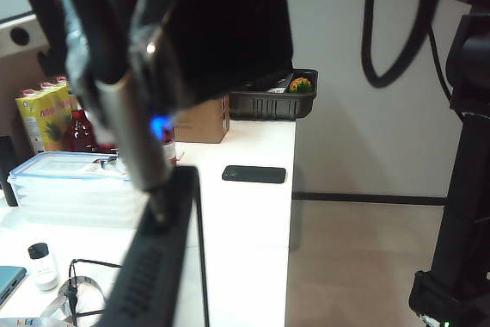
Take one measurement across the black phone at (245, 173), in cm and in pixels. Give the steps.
True size: about 16.2 cm
Opposite edges: (223, 172), (284, 175)
Size in the image = sqrt((284 - 223)^2 + (175 - 172)^2) = 61 px
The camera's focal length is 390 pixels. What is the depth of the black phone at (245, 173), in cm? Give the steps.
Distance from the camera = focal length * true size / size in the image = 390 * 16.2 / 61 = 103.6 cm
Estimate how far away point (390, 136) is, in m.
2.106
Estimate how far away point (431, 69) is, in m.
1.912
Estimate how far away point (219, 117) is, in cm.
123.8
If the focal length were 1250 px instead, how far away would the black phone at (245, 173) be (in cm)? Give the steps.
Distance from the camera = focal length * true size / size in the image = 1250 * 16.2 / 61 = 332.0 cm
